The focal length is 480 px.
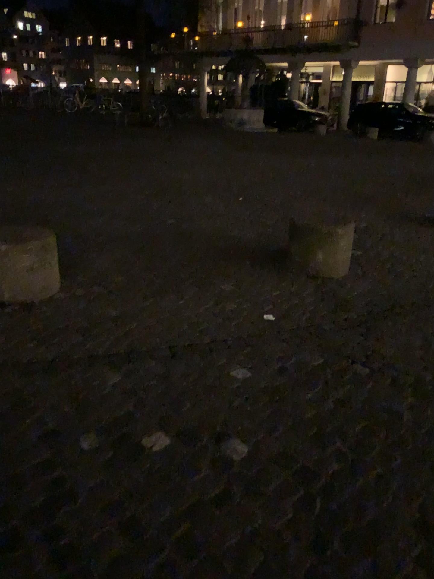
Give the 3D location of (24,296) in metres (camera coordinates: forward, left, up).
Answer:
(3.06, 1.22, -0.08)

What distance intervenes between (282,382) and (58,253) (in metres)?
2.41

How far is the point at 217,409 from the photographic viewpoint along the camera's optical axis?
2082 millimetres

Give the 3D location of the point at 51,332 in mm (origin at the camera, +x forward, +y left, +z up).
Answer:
(2740, 939, -282)

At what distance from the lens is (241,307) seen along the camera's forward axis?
3.09m

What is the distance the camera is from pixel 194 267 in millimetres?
3727

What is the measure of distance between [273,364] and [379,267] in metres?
1.80

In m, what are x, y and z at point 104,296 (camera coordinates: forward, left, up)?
(3.20, 0.75, -0.09)

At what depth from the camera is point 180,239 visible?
434 centimetres

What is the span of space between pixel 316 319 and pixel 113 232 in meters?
2.29

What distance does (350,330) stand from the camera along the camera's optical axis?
287 cm

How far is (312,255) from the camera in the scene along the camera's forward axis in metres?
3.56

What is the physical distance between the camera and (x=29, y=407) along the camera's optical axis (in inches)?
81.8

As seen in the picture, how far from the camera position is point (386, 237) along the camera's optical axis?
4.55 meters

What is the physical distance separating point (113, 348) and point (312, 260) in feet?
5.57

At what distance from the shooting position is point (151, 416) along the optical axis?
202cm

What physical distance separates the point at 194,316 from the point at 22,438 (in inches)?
51.6
